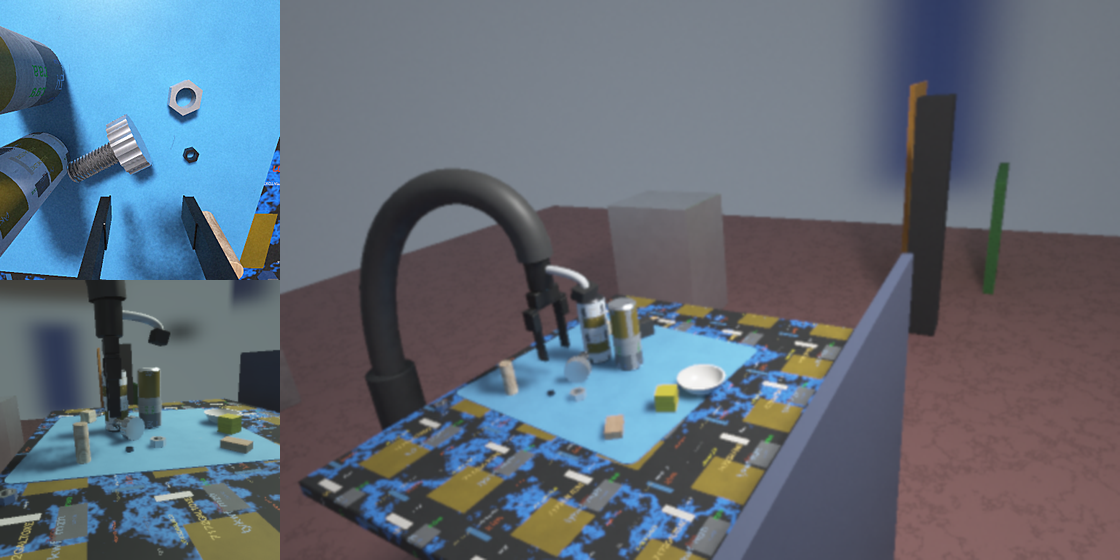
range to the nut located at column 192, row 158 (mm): 186
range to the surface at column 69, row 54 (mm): 161
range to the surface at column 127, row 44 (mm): 160
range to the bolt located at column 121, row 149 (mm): 138
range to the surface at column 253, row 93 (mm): 173
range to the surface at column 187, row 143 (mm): 186
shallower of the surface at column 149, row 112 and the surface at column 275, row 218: surface at column 149, row 112
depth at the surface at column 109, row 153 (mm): 155
